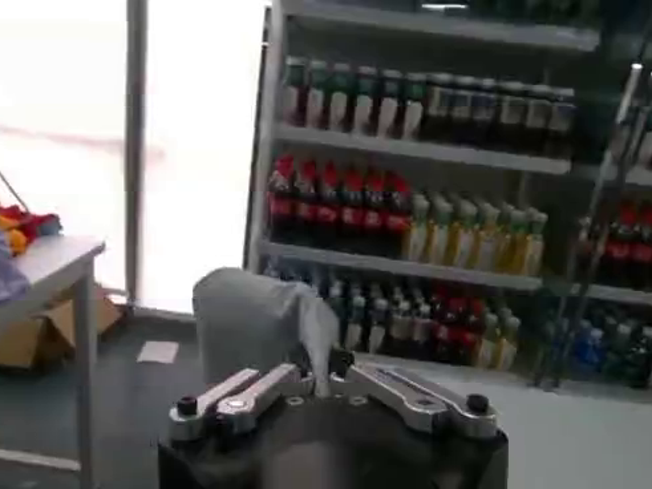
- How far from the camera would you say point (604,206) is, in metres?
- 1.221 metres
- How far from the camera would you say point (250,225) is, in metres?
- 1.251 metres
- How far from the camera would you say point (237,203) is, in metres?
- 1.969 metres
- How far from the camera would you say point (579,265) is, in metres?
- 1.296 metres
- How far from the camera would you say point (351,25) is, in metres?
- 1.301 metres
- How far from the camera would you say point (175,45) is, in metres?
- 1.804 metres
